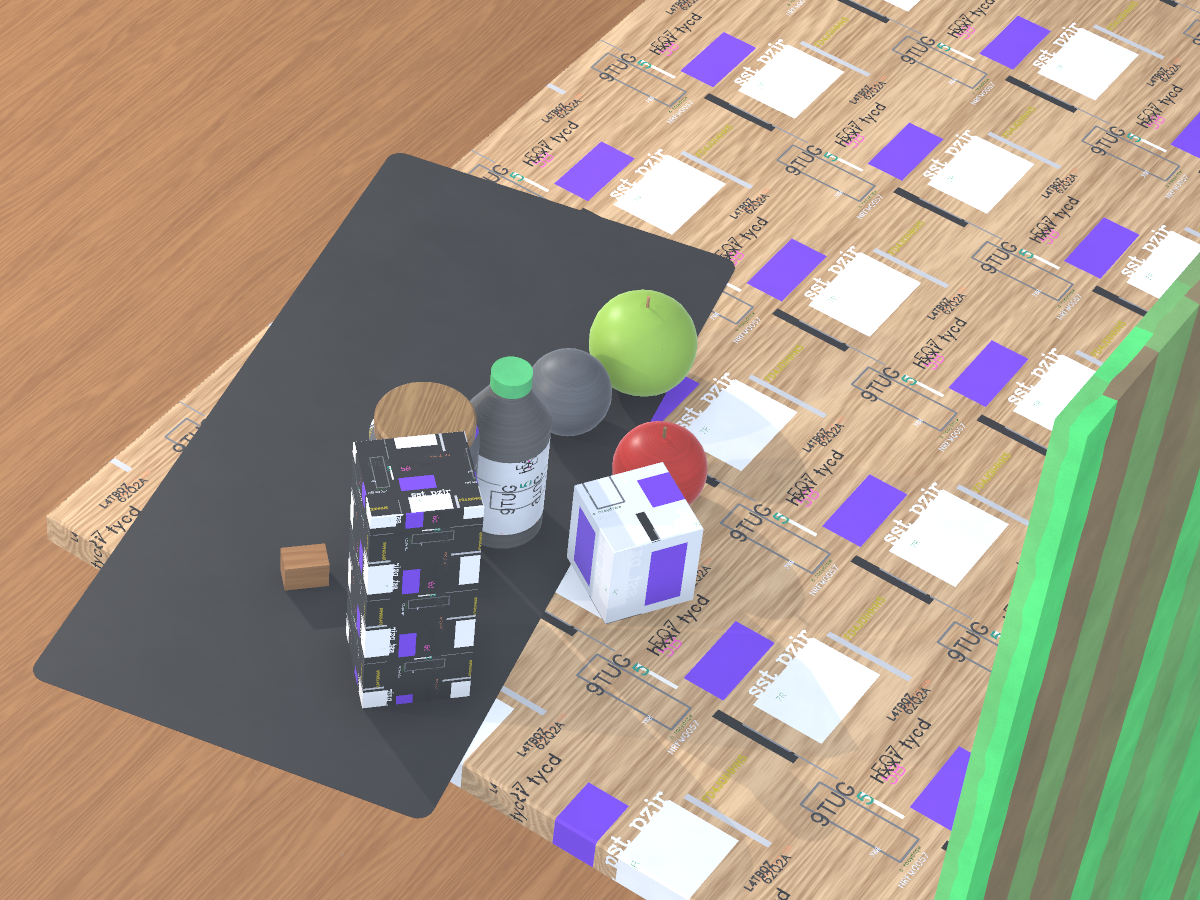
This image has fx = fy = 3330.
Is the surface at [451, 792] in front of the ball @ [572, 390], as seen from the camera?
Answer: Nope
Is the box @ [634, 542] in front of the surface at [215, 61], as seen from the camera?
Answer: Yep
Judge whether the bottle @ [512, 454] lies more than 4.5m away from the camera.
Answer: Nope
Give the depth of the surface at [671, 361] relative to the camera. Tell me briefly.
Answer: Looks like 2.53m.
